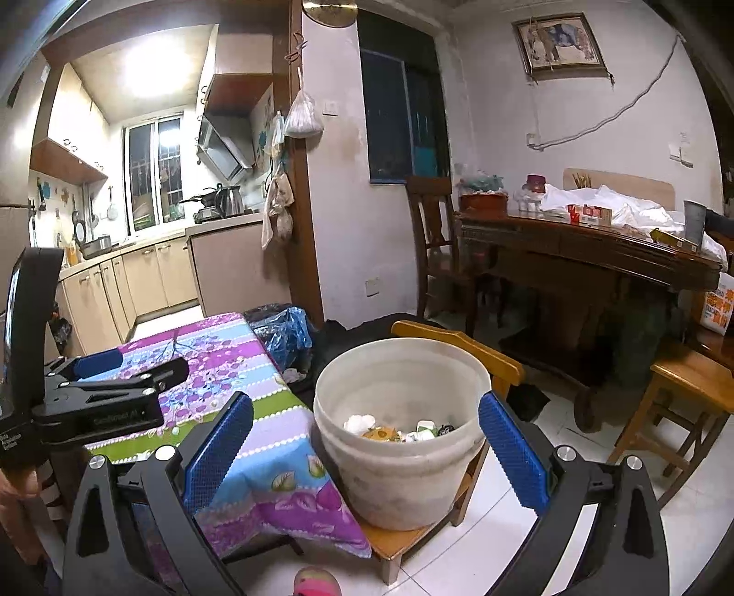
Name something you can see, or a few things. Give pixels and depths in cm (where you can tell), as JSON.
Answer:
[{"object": "collected trash", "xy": [397, 429]}, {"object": "red carton", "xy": [587, 213], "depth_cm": 56.1}, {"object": "white bucket", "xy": [399, 477], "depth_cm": 29.0}, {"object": "small wooden chair", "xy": [404, 543], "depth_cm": 35.6}]

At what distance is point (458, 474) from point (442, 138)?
7.067 feet

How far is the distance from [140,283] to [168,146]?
1662 mm

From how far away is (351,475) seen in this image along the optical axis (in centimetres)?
32.8

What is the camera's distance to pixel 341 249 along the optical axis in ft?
4.584

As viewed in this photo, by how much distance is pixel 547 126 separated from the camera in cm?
122.9

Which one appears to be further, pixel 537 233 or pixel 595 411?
pixel 595 411

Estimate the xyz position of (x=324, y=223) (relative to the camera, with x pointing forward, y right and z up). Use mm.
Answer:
(1302, -204, 434)

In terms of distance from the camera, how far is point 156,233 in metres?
2.504

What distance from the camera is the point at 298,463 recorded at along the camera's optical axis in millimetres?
309

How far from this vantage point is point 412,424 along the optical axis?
0.535m

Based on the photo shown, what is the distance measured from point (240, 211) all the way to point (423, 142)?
1.323 metres

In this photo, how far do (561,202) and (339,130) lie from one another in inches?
43.83

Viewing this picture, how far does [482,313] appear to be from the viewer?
1816 mm

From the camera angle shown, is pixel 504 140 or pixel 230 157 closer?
pixel 504 140

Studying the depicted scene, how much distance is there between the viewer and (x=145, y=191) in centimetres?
228.7

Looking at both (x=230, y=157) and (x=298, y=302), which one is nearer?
(x=298, y=302)

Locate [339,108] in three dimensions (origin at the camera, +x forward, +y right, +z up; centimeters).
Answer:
(115.2, -13.8, 103.9)
